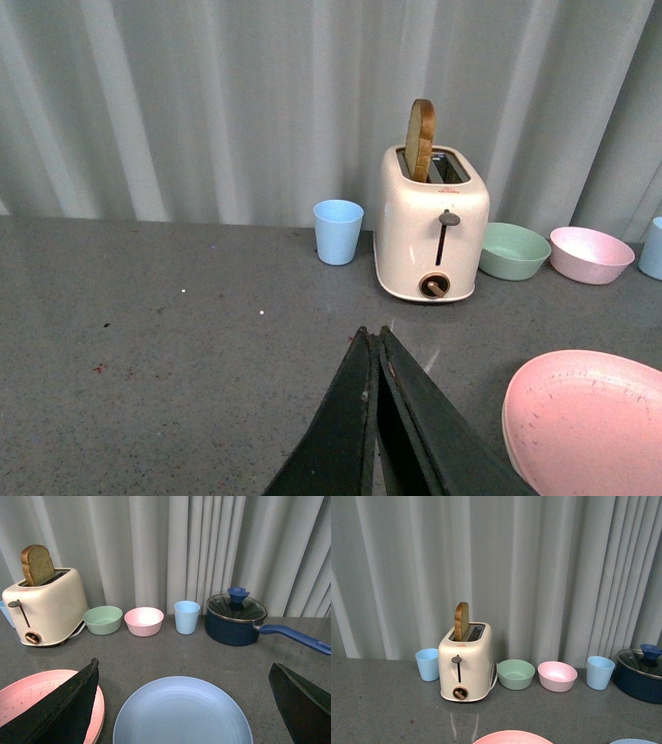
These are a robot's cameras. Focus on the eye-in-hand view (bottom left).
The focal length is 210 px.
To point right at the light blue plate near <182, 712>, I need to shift 0.9 in to the right and 10.5 in down.
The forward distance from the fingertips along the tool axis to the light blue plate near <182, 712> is 6.7 in.
